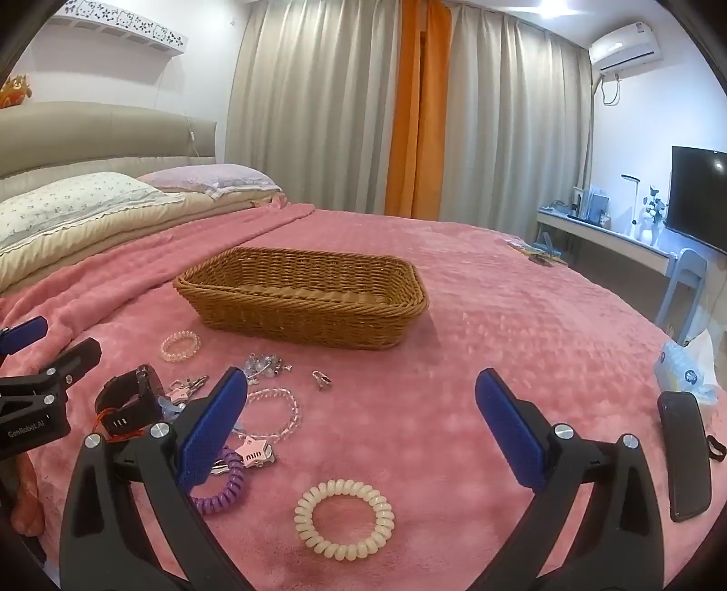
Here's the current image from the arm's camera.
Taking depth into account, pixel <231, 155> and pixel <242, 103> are 0.472 m apart.
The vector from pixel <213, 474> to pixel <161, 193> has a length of 0.798 m.
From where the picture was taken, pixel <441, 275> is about 0.539 m away.
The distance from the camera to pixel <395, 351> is 0.293 m.
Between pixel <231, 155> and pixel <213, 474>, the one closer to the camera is pixel <213, 474>.
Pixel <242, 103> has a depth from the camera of 1.790 m.
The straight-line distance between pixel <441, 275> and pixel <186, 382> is 0.472 m.
